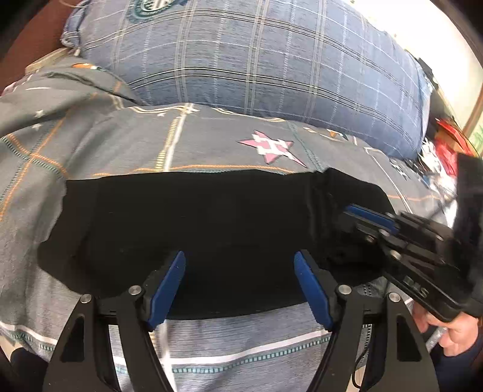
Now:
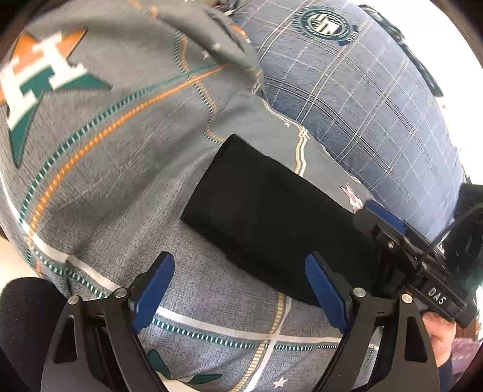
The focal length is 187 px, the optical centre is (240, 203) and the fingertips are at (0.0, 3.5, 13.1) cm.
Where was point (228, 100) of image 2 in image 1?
[77, 143]
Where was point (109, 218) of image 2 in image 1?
[27, 294]
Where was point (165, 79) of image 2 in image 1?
[11, 179]
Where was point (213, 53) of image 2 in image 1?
[43, 119]
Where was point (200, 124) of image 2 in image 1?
[51, 188]
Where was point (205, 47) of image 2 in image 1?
[32, 123]
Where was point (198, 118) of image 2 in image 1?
[45, 186]
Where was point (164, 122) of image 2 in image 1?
[18, 214]
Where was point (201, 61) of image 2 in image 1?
[37, 133]
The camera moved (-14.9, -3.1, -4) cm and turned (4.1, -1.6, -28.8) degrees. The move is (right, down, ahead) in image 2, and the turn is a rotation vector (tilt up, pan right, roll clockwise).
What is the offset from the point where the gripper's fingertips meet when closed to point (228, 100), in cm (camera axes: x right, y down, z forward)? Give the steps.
In image 1: (77, 143)
Lens distortion: too large to triangulate
Estimated depth: about 24.5 cm
Right of the camera: about -1.8 cm
Down from the camera: about -15.1 cm
Offset = (right, down, depth) - fingertips = (-1.8, -15.1, 24.5) - (0.0, 3.5, 13.1) = (-1.8, -18.6, 11.4) cm
Between the fingers? no
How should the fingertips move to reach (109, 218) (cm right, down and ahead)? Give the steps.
In image 1: (27, 294)
Lens distortion: too large to triangulate
Estimated depth: about 11.9 cm
Right of the camera: about -10.2 cm
Down from the camera: about 1.2 cm
Offset = (right, down, depth) - fingertips = (-10.2, 1.2, 11.9) - (0.0, 3.5, 13.1) = (-10.2, -2.3, -1.2) cm
Between the fingers? no
